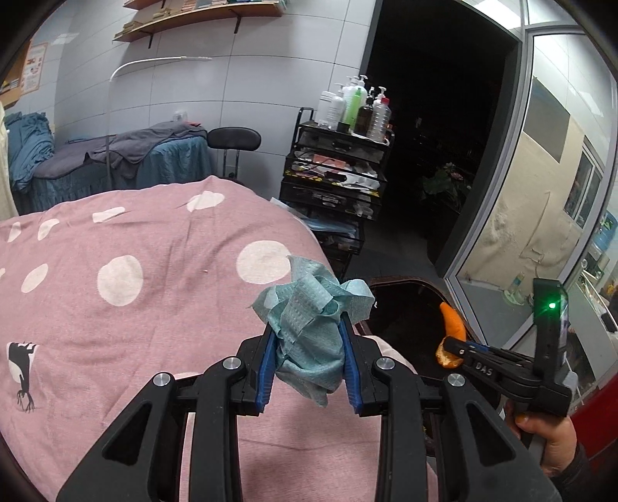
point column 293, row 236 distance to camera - 33.1 cm
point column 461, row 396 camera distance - 5.5 cm
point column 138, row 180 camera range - 72.5 cm
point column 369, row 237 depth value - 195.7 cm
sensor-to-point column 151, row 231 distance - 28.2 cm
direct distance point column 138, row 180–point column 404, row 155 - 302.6 cm
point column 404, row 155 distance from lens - 278.3 cm
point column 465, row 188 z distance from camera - 188.0 cm
